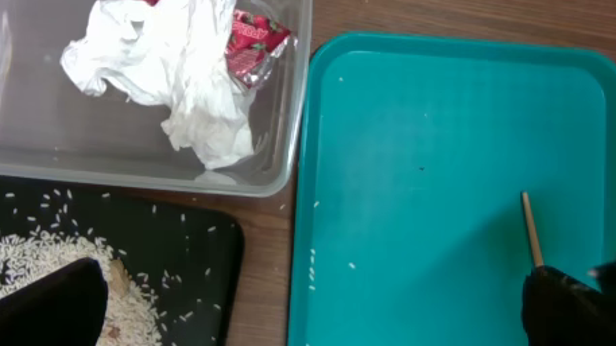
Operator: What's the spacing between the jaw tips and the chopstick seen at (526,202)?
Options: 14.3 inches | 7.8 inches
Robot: 14.3 inches
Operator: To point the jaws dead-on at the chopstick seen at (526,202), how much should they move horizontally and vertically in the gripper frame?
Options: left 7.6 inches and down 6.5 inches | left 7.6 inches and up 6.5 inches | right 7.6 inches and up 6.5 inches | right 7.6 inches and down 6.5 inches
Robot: right 7.6 inches and down 6.5 inches
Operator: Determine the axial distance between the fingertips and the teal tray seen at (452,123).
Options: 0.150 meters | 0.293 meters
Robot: 0.293 meters
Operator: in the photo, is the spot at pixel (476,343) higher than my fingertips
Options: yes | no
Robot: no
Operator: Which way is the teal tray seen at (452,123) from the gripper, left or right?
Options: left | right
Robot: right
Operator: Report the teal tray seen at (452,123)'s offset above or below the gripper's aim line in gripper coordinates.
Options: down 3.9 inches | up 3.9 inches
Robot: down 3.9 inches
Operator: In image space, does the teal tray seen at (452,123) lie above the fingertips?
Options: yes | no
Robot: yes
